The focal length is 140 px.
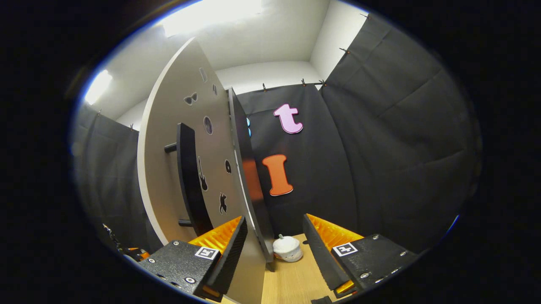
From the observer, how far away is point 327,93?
1.077 meters

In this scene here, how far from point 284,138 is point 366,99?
27.64 inches

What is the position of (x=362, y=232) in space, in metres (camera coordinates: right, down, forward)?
(0.729, 0.705, 0.727)

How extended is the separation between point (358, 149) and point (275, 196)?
2.340 feet

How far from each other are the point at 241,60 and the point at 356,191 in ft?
8.807

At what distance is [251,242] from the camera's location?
0.339 m

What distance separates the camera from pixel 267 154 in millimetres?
1002

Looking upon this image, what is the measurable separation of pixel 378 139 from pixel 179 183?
93.9 centimetres

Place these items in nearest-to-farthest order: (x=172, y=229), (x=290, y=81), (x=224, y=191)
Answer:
1. (x=172, y=229)
2. (x=224, y=191)
3. (x=290, y=81)

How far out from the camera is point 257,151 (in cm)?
100.5

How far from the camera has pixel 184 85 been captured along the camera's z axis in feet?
0.578

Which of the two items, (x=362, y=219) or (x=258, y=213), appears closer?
(x=258, y=213)

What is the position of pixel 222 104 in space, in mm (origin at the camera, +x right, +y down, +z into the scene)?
(-176, -208, 432)

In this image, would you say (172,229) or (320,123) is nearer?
(172,229)

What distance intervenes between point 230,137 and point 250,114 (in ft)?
2.312

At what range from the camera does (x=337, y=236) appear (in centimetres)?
8.1

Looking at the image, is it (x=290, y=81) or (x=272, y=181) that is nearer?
(x=272, y=181)

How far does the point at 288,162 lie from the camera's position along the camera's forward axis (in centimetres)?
99.1

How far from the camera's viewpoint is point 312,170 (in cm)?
96.4

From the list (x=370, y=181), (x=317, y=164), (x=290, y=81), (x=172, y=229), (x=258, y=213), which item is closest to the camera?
(x=172, y=229)

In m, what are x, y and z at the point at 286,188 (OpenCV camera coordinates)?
(0.110, 0.270, 0.943)

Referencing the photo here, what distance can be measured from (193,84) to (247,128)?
0.558 metres

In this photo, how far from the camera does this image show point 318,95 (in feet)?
3.679
